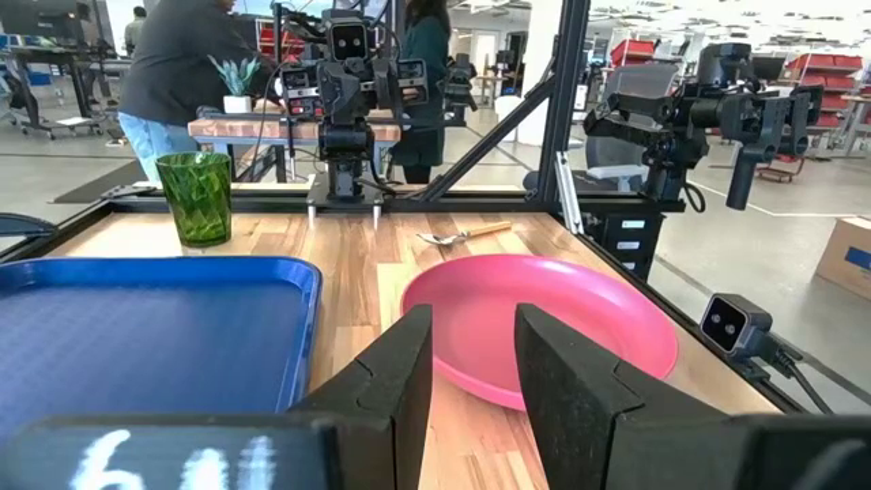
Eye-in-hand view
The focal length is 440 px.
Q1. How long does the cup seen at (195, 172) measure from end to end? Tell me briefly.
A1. Probably 129 mm.

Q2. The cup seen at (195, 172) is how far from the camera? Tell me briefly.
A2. It's about 565 mm away.

